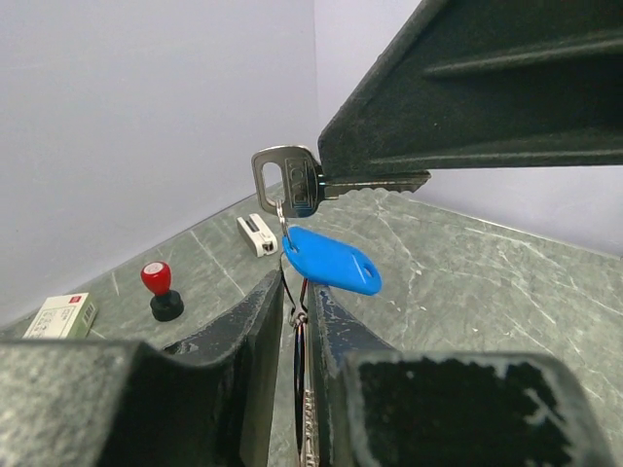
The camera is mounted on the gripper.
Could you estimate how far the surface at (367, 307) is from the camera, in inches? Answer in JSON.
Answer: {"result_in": 19.7}
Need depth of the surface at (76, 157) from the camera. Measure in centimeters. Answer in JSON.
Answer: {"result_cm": 53.5}
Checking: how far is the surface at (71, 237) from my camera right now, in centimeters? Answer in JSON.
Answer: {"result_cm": 57.0}
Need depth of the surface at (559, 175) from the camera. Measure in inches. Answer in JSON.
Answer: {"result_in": 23.9}
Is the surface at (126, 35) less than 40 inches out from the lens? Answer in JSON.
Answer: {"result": true}
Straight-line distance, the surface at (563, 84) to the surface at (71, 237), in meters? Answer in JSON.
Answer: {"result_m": 0.641}
